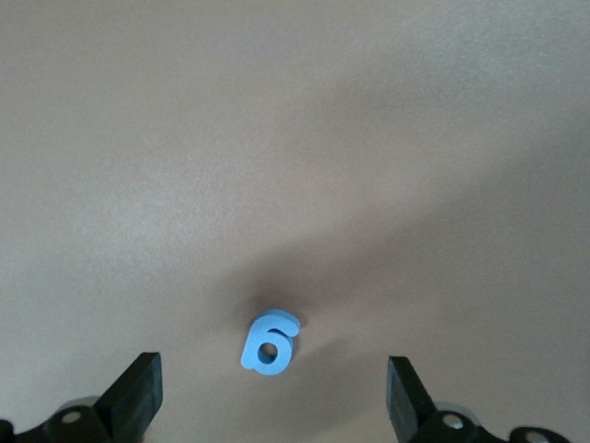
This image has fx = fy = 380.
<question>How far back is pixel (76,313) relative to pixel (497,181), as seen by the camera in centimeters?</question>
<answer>2.9 centimeters.</answer>
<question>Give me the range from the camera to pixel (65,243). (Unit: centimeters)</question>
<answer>19.8 centimeters.</answer>
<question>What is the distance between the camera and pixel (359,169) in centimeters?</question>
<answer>17.9 centimeters.</answer>
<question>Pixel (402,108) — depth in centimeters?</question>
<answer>17.3 centimeters.</answer>
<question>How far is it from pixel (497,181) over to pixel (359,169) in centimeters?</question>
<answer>6.3 centimeters.</answer>
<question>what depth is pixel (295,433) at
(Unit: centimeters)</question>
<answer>20.6 centimeters.</answer>
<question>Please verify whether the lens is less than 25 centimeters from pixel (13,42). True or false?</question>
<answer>True.</answer>
